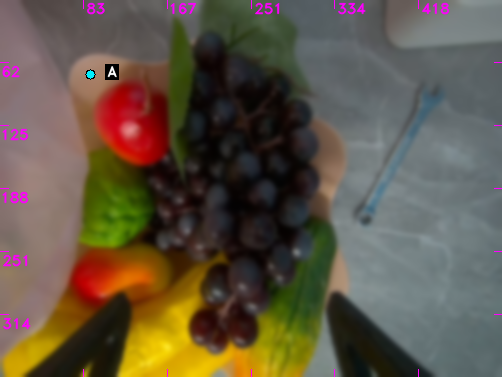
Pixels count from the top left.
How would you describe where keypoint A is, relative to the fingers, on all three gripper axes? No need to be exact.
left 96 millimeters; up 84 millimeters; forward 102 millimeters
